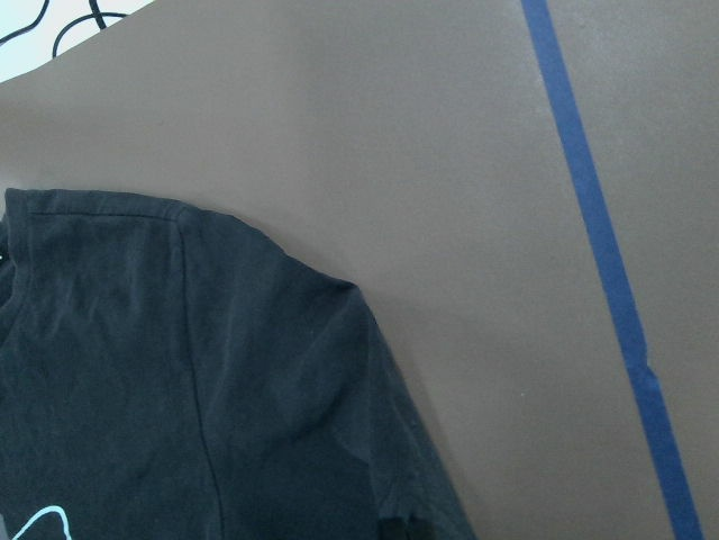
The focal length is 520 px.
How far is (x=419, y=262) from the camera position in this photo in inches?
9.78

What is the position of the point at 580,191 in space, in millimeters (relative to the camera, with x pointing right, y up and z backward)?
(95, 33, -225)

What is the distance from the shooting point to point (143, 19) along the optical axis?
0.326 m

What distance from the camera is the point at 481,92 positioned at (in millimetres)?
244

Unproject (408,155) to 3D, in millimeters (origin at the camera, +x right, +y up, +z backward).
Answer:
(23, 55, -255)

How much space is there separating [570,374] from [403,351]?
0.242ft

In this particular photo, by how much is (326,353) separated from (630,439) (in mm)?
137

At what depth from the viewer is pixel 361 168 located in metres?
0.264

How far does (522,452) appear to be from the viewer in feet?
0.734

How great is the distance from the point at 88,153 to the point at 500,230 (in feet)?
0.865

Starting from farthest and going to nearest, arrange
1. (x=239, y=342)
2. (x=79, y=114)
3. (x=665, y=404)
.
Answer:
(x=79, y=114), (x=239, y=342), (x=665, y=404)

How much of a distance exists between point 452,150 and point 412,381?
0.111 metres

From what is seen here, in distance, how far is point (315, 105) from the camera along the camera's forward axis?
276 millimetres

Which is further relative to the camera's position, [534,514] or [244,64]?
[244,64]

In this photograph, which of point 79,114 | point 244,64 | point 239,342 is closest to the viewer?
point 239,342

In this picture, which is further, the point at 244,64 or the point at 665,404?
the point at 244,64

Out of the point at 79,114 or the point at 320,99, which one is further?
the point at 79,114

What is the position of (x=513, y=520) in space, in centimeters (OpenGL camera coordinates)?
(6.6, -10.8, -22.3)

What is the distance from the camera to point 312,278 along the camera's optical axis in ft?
0.867

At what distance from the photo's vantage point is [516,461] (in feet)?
0.736

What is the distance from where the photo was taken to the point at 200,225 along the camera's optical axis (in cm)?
28.8

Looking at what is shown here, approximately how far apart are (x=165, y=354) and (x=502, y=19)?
0.806 feet

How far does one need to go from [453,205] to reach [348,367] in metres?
0.092
